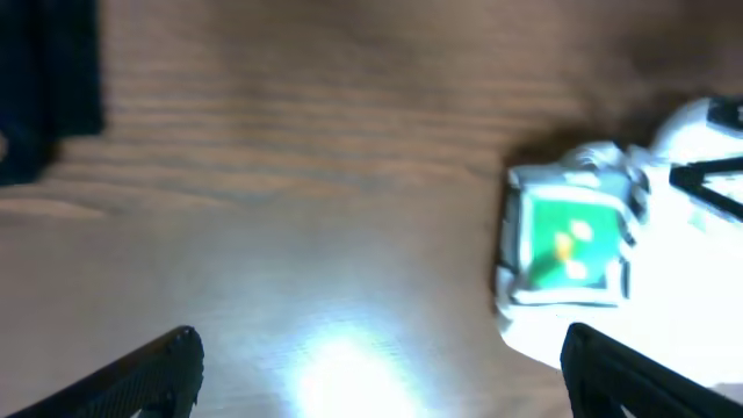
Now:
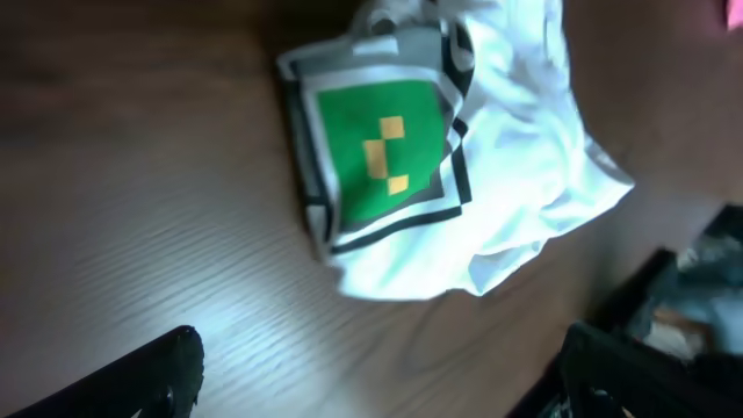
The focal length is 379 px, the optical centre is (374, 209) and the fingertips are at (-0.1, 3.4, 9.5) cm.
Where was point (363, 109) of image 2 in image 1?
[563, 216]
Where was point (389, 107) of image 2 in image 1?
[582, 218]
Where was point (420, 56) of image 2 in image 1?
[611, 189]
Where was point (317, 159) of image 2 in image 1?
[518, 240]
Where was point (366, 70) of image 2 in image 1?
[570, 191]
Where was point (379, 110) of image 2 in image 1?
[574, 219]
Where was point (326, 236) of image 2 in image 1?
[510, 290]
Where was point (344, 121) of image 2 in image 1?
[547, 220]
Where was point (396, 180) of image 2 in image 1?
[575, 267]
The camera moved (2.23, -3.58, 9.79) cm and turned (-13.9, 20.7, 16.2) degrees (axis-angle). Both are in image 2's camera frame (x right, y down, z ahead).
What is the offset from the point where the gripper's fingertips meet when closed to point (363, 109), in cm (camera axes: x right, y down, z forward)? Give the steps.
Match in image 1: (563, 216)
Lens distortion: small
Without the rotation = (563, 216) rotated by (13.9, -20.7, -16.2) degrees = (400, 95)
Shift in x = 400 - 363 = 37 px
Pixels from centre = 400 - 374 = 26 px
Depth = (focal length × move right - pixels from centre × move ahead) / shift = (379 × 2.23 - 26 × 9.79) / 37 = (845.17 - 254.54) / 37 = 590.63 / 37 = 16.0 cm
Right of the camera = (x - centre x) × depth / focal length = (363 - 374) × 16.0 / 379 = -0.5 cm
Down from the camera = (y - centre y) × depth / focal length = (109 - 209) × 16.0 / 379 = -4.2 cm
From the fingertips = (right, down, depth) - fingertips = (-0.5, -4.2, 16.0) - (-0.1, 3.4, 9.5) = (-0.4, -7.6, 6.5) cm
Between the fingers? no
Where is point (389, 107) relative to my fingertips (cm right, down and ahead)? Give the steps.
Match in image 1: (582, 218)
Lens distortion: small, but the point shifts too little to triangulate reliably
Estimated depth ≈ 15.3 cm
Right of the camera = (x - centre x) × depth / focal length = (389 - 374) × 15.3 / 379 = 0.6 cm
Down from the camera = (y - centre y) × depth / focal length = (107 - 209) × 15.3 / 379 = -4.1 cm
From the fingertips = (right, down, depth) - fingertips = (0.6, -4.1, 15.3) - (-0.1, 3.4, 9.5) = (0.7, -7.5, 5.8) cm
Between the fingers? no
